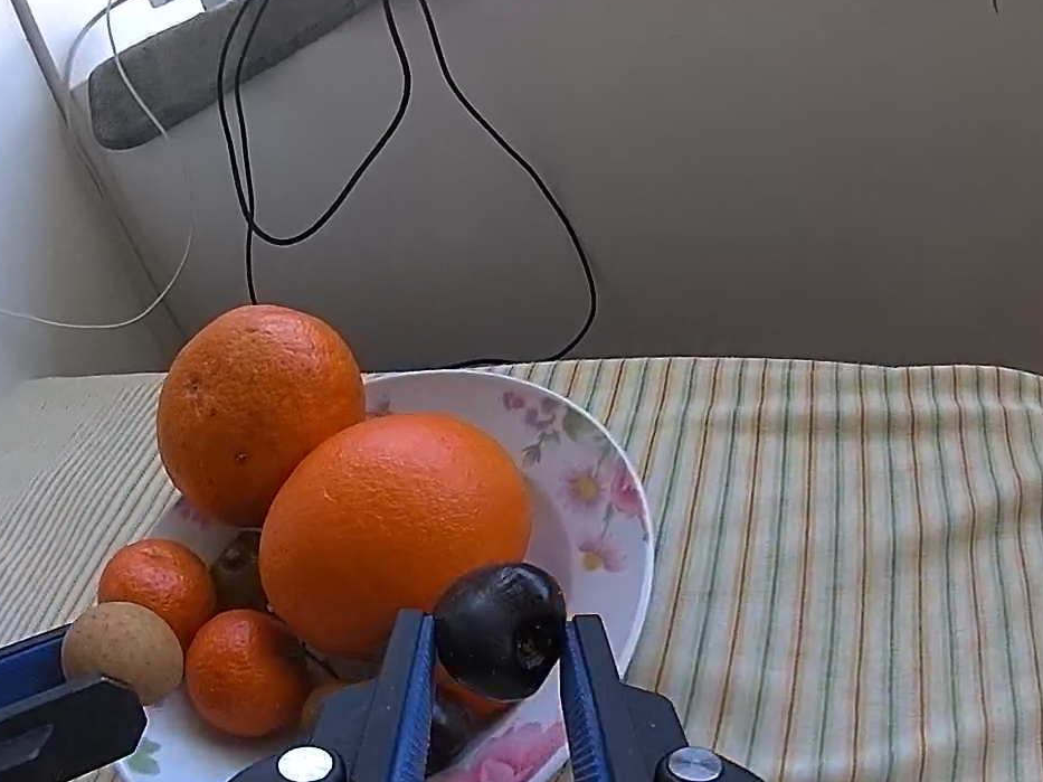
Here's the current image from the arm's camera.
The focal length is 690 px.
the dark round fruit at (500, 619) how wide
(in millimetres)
22 mm
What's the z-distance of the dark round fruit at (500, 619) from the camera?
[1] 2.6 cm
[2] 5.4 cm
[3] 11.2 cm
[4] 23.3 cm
3
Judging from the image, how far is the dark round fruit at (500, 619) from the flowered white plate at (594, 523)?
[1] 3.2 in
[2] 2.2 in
1
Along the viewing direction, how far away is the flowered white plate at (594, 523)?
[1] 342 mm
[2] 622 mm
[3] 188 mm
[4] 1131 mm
3
